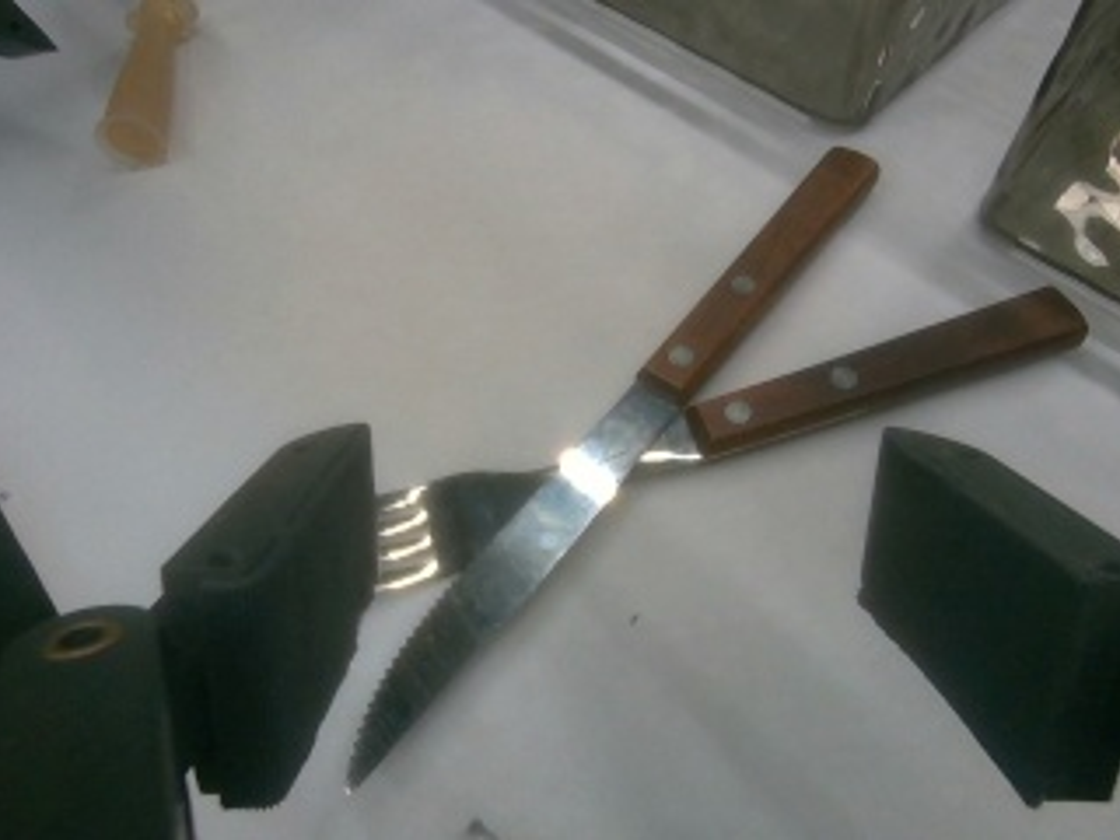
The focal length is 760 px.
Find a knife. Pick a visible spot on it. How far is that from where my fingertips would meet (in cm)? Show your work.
Where the fingertips would meet: pixel (611, 478), depth ≈ 11.2 cm
Knife: pixel (498, 582), depth ≈ 16.6 cm
Ahead = object depth - fingertip depth = 16.6 - 11.2 = 5.4 cm
Right of the fingertips ≈ -2.0 cm
Down from the fingertips ≈ 2.7 cm
Total distance = √(ahead² + right² + down²) = √(5.4² + (-2.0)² + 2.7²) = 6.4 cm
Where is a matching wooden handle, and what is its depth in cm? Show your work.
Location: (1023, 327)
Edges: (696, 436), (1075, 311)
Span in the image = √((1075 - 696)² + (436 - 311)²) = 399 px
True span ≈ 9.8 cm
Depth = focal length · true span / span in the image = 760 · 9.8 / 399 = 18.7 cm
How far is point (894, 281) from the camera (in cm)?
20.2
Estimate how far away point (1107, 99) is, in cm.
16.3
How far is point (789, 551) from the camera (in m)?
0.17
